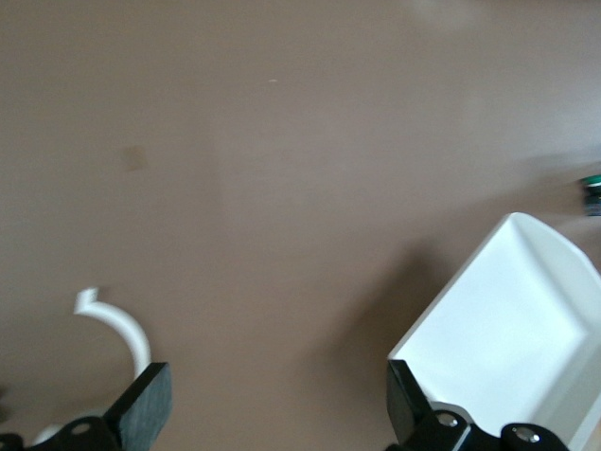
distance camera to point (8, 315) (cm): 40.9
d(point (125, 317), point (143, 214)) (cm): 12.6
Euclidean distance point (8, 315) to point (149, 341) (cm): 15.3
sensor-to-point (32, 407) distance (cm): 41.6
est. distance point (32, 407) to point (481, 422) (cm): 52.9
